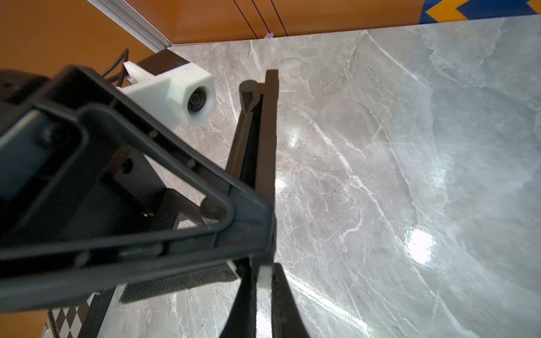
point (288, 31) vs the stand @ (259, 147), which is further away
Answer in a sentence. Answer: Between point (288, 31) and the stand @ (259, 147), the object deeper in the scene is point (288, 31).
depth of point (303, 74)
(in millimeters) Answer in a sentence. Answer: Looking through the camera, point (303, 74) is about 307 mm away.
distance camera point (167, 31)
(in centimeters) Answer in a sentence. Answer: From the viewpoint of this photo, point (167, 31) is 51.5 cm away.
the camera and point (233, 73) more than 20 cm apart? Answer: Yes.
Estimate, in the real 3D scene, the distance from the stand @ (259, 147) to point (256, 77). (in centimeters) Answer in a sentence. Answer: The estimated distance from point (256, 77) to the stand @ (259, 147) is 30.2 cm.
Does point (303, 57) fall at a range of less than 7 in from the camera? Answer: No.
